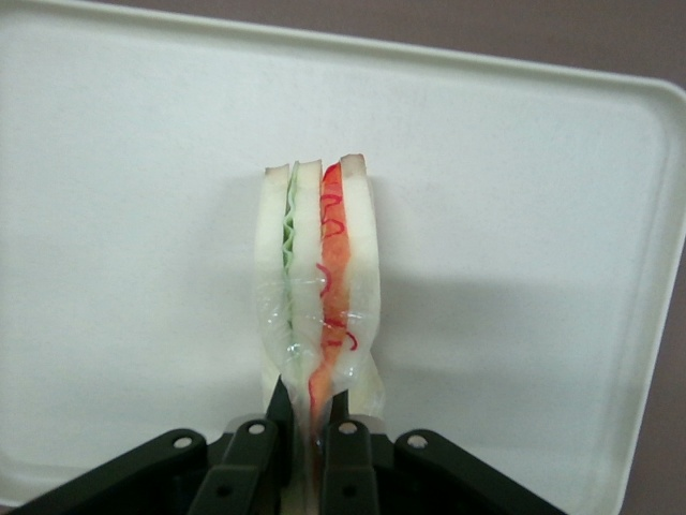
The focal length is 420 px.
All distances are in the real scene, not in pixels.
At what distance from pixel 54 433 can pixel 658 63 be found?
0.38 metres

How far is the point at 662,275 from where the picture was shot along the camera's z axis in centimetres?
23.0

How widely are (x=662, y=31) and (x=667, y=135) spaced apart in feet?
0.17

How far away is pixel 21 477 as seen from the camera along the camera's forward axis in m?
0.24

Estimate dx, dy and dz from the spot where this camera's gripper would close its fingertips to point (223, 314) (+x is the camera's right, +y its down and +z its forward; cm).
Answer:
(-5.5, -2.4, 6.4)

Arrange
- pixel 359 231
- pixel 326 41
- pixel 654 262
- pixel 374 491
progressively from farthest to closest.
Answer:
1. pixel 654 262
2. pixel 326 41
3. pixel 359 231
4. pixel 374 491

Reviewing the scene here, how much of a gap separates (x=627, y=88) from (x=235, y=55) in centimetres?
20.3

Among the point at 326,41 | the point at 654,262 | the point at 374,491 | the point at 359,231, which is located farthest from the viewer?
the point at 654,262

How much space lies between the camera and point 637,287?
231 mm

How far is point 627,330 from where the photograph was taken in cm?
23.5

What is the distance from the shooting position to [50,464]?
9.30 inches

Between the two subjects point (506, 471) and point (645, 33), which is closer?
point (645, 33)

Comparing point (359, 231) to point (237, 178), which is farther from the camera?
point (237, 178)

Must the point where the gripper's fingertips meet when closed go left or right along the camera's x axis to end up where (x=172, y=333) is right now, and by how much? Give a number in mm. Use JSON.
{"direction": "left", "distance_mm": 83}

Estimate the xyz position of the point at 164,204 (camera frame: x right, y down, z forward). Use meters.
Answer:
(-0.095, -0.031, 0.217)

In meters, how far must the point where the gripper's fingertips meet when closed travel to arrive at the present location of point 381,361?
0.08

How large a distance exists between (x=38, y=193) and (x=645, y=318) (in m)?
0.34

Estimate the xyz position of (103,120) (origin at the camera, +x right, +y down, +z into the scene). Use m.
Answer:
(-0.123, -0.072, 0.210)

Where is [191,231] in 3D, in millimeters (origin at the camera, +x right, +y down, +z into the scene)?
(-82, -17, 220)

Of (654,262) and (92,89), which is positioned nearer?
(92,89)

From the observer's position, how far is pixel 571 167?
220 mm

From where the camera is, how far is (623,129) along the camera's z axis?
21.9 centimetres

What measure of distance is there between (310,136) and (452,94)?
7.6 cm

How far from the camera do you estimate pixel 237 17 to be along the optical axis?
0.675 feet

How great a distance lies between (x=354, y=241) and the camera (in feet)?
0.48

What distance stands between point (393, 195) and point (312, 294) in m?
0.10

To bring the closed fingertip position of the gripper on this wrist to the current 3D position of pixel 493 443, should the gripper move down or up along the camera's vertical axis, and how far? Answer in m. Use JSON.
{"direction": "down", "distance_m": 0.054}
